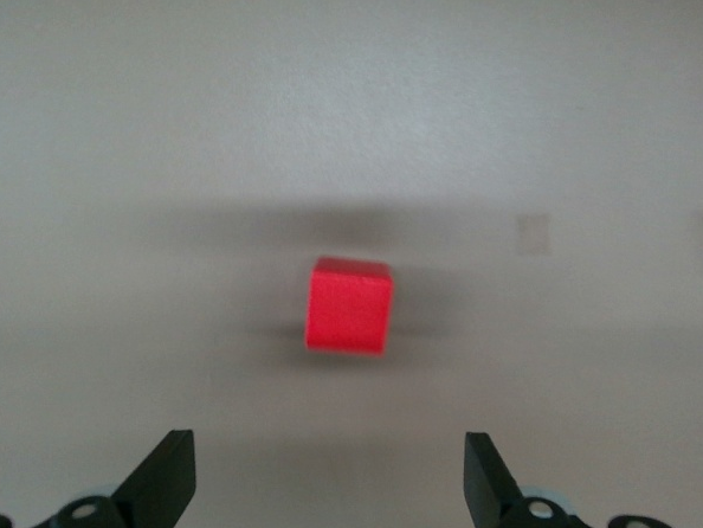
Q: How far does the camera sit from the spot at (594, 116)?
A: Roughly 29.6 centimetres
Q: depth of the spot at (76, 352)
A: Roughly 33.3 centimetres
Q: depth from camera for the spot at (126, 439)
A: Roughly 34.8 centimetres
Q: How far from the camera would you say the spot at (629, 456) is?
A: Roughly 34.6 centimetres
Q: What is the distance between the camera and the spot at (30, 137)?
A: Roughly 30.3 centimetres
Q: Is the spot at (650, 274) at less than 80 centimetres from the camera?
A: Yep
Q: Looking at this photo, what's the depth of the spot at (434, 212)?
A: Roughly 31.0 centimetres
